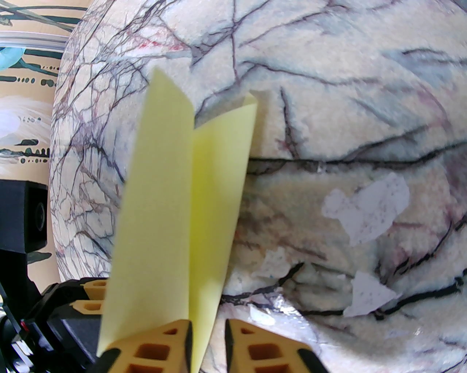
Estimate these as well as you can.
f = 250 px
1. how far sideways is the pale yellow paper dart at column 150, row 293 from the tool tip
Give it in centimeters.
The lateral shift required before the jaws line up with the pale yellow paper dart at column 150, row 293 is 2.4 cm to the left.
